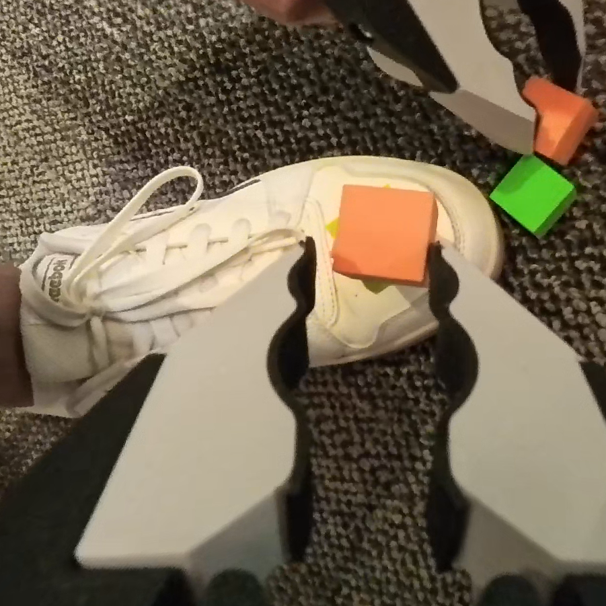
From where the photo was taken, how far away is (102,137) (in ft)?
1.28

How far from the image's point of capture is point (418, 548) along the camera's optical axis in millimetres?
274

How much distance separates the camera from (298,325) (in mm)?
104

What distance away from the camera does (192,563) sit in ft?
0.21

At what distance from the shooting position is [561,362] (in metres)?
0.09

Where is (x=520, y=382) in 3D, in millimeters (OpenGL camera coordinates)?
(36, -13, -84)

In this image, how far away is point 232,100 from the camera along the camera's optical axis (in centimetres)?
33.2

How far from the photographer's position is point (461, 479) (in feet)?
0.23

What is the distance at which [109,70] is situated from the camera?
15.21 inches

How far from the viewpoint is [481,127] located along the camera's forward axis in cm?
19.3

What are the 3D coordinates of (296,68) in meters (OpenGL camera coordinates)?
(-0.001, 0.133, -0.307)

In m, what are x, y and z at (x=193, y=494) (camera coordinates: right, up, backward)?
(-0.013, -0.025, -0.073)
